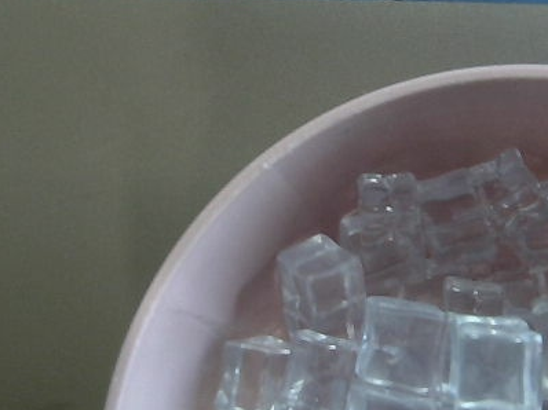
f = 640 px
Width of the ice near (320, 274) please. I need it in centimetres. Approximately 2.7 centimetres.
